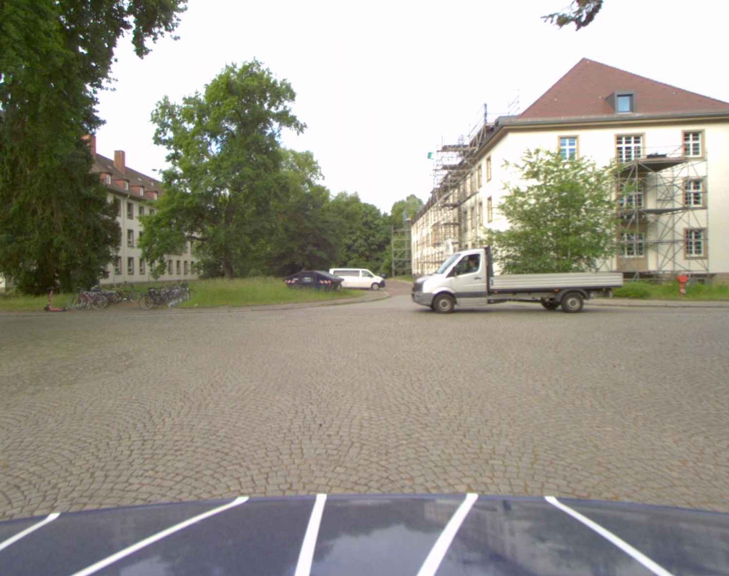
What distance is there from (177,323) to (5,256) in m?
15.9

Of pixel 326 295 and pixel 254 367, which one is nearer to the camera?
pixel 254 367

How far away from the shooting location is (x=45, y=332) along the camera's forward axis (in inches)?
518

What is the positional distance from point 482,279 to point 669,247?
2501cm

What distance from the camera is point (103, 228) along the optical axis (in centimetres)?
2669

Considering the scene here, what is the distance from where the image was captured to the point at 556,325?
14199mm

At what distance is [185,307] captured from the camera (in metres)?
21.1

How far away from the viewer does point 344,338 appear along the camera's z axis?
11383mm

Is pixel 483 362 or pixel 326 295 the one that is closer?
pixel 483 362

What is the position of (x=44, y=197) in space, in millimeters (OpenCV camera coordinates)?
(-19212, -5359, 24603)

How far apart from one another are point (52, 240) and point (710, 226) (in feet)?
143

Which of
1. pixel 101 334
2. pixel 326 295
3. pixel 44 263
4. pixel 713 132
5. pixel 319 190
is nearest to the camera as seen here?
pixel 101 334

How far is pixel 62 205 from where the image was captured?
24.5 meters

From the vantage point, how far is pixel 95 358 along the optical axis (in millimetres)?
8960

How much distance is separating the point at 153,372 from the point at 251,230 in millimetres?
34107

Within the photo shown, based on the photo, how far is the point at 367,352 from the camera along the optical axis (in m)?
9.39

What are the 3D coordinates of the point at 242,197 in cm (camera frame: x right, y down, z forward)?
(-1103, -793, 3807)

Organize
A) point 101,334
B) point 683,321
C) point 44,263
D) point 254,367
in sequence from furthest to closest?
point 44,263, point 683,321, point 101,334, point 254,367

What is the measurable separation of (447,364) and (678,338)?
6716mm

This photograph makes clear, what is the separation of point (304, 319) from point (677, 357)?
10.1 meters

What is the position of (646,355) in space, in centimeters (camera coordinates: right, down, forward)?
(538, 129, 929)

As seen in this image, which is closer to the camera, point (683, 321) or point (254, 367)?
point (254, 367)

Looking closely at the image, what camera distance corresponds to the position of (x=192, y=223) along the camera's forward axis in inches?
1547
